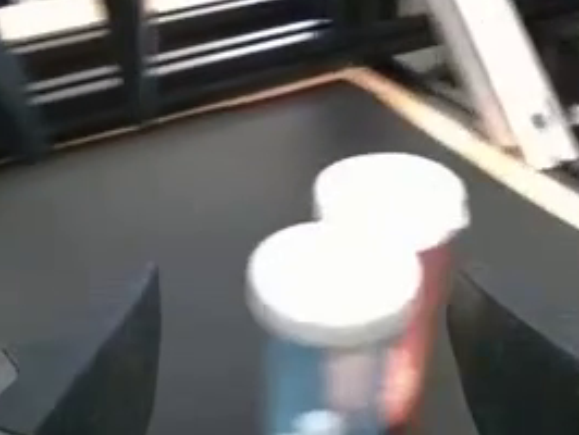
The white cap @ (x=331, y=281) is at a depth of 0.120 m.
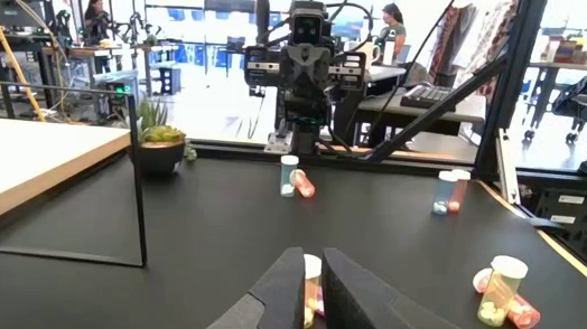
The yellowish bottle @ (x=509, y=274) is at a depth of 0.308 m.
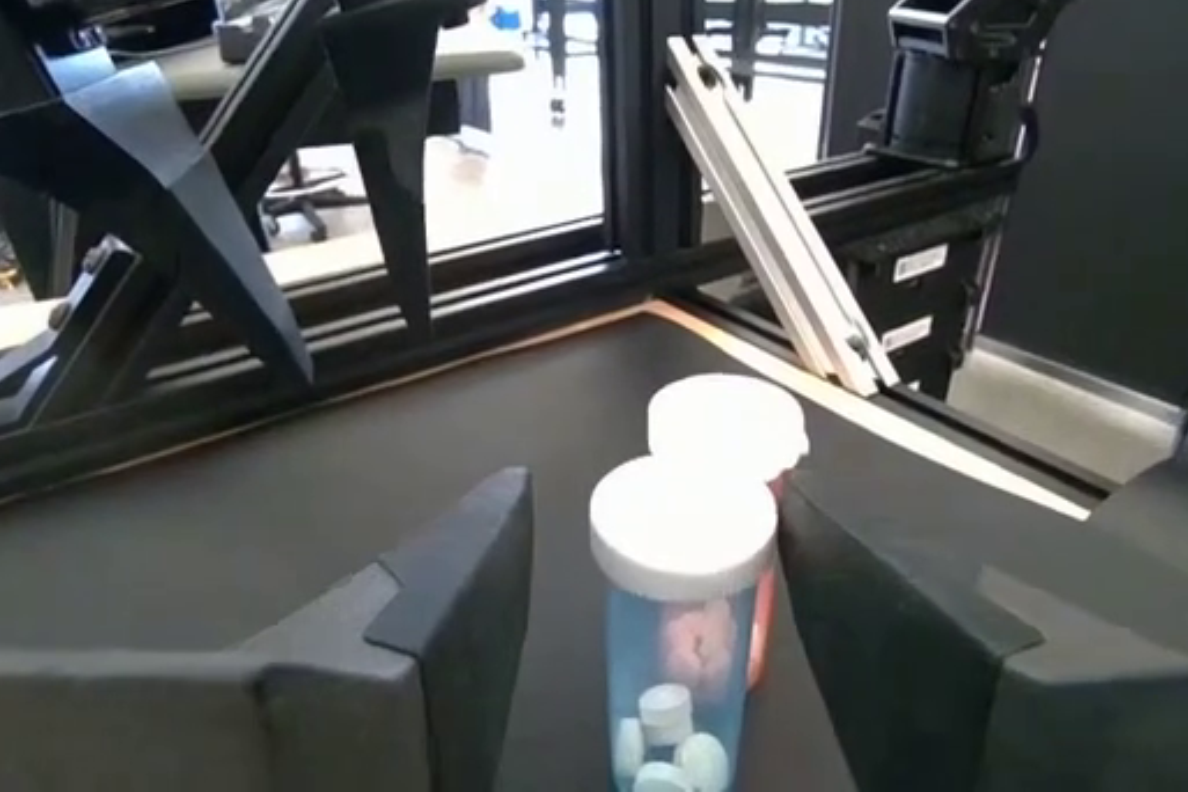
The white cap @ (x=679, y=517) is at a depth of 0.106 m.
